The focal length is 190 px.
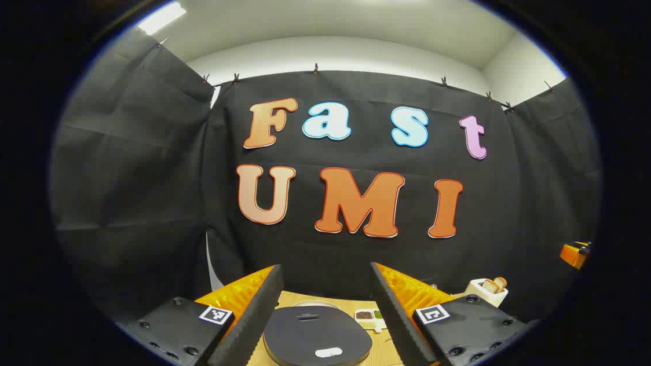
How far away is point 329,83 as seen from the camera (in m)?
0.875

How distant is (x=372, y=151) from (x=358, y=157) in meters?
0.068

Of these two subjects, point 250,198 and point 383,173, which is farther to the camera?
point 250,198

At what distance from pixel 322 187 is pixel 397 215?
342 millimetres

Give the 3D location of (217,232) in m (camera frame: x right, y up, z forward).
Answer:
(-0.636, -0.326, 0.920)

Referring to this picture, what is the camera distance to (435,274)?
627mm

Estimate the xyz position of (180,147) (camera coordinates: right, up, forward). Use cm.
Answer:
(-75.9, 21.8, 74.1)

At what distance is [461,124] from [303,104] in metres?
0.825

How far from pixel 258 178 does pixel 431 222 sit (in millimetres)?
828

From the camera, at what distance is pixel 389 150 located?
0.760 metres

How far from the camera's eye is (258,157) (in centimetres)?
88.0

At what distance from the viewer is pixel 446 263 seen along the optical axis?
625 millimetres

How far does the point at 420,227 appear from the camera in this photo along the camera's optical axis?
68.3 centimetres

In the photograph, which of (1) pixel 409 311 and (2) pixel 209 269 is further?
(2) pixel 209 269

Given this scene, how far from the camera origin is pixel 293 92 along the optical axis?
911mm

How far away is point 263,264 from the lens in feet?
2.698

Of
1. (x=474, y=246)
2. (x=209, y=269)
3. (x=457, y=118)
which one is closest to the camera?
(x=474, y=246)
